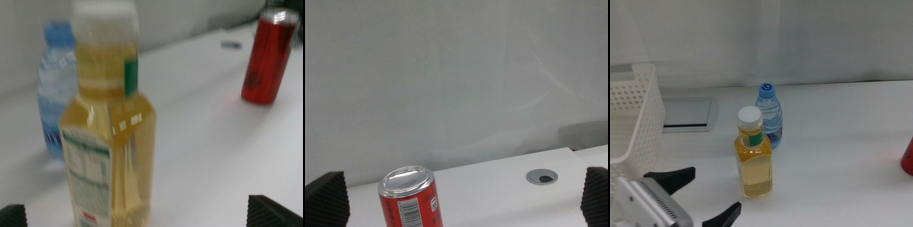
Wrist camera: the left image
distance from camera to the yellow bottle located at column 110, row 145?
16.5cm

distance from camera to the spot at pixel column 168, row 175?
30.8cm

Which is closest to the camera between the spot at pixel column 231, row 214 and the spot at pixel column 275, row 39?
The spot at pixel column 231, row 214

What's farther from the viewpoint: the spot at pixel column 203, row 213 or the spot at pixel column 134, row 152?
The spot at pixel column 203, row 213

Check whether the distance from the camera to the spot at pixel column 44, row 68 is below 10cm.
No

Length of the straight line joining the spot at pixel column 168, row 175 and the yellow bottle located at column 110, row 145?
15.6cm

